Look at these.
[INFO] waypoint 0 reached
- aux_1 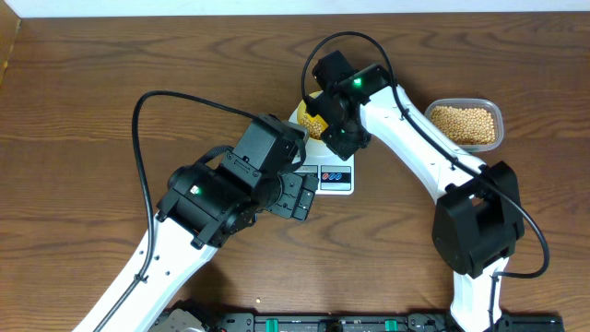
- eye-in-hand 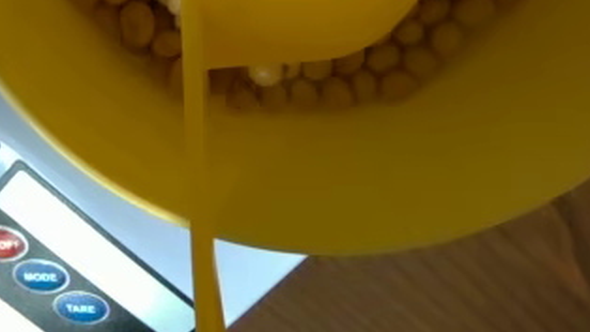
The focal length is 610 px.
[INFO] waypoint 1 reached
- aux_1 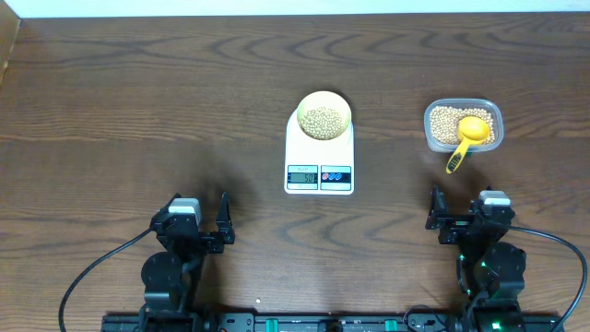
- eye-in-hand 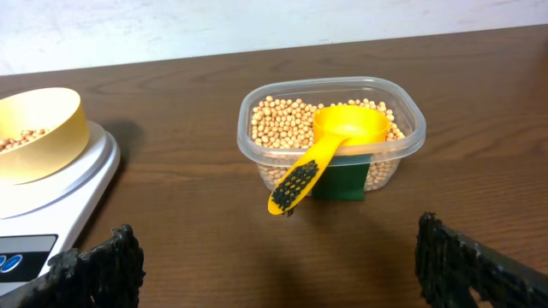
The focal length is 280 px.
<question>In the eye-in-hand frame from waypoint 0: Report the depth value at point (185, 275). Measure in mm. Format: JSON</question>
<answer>{"estimate_mm": 161}</answer>
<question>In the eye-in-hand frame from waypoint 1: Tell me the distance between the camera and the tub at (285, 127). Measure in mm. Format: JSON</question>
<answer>{"estimate_mm": 274}</answer>
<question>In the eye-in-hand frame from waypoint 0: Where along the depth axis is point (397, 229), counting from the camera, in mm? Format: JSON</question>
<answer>{"estimate_mm": 98}</answer>
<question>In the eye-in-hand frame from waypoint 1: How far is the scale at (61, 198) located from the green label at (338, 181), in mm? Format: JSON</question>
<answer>{"estimate_mm": 262}</answer>
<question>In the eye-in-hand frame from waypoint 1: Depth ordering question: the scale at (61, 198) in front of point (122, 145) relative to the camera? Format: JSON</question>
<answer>{"estimate": true}</answer>
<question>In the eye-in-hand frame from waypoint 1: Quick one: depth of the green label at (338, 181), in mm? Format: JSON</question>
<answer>{"estimate_mm": 245}</answer>
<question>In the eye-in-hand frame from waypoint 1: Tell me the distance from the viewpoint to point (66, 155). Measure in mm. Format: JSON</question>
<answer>{"estimate_mm": 269}</answer>
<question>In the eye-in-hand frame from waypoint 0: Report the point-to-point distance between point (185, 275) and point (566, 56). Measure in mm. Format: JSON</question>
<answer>{"estimate_mm": 102}</answer>
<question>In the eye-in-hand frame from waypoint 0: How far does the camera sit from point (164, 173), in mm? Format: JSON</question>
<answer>{"estimate_mm": 95}</answer>
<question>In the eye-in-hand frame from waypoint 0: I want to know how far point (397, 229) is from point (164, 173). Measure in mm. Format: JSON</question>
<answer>{"estimate_mm": 37}</answer>
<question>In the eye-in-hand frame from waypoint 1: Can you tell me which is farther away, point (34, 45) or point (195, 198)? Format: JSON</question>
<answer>{"estimate": "point (34, 45)"}</answer>
